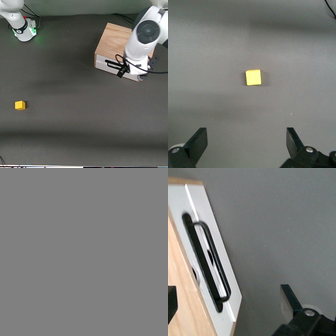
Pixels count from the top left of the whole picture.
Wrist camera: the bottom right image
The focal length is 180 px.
- So how far away from us is the handle at (215, 252) in this picture? (in cm) Leave out the unit.
= 32.7
- What planar move lines the claw up with the handle at (215, 252), no forward motion? (in cm) Leave out the unit. Use signs: + is right and down.
= (-3.6, -0.7)
